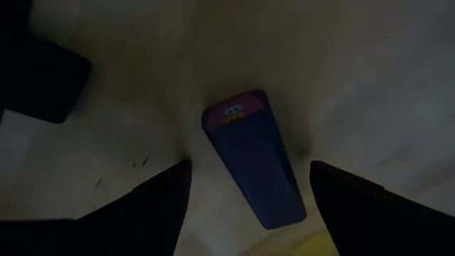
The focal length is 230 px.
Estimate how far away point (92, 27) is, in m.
0.066
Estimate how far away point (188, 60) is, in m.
0.075
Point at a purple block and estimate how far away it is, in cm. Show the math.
Location: (252, 156)
Opposite edges: (230, 172), (286, 152)
Apparent size = √((286 − 230)² + (172 − 152)²) = 59 px
Actual size ≈ 2.4 cm
Depth = focal length × actual size ÷ apparent size = 230 × 2.4 ÷ 59 = 9.4 cm
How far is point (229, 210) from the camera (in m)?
0.128
